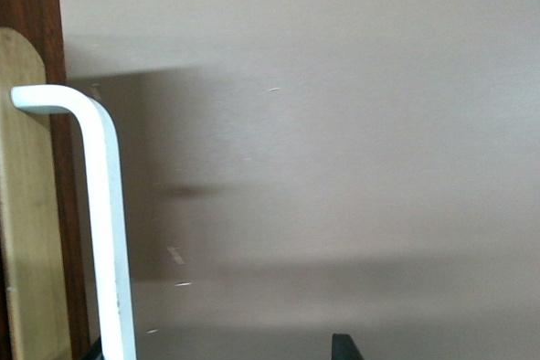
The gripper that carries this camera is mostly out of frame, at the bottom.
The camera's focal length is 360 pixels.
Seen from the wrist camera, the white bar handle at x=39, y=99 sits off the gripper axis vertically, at 4.1 inches up.
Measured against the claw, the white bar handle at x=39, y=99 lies left.
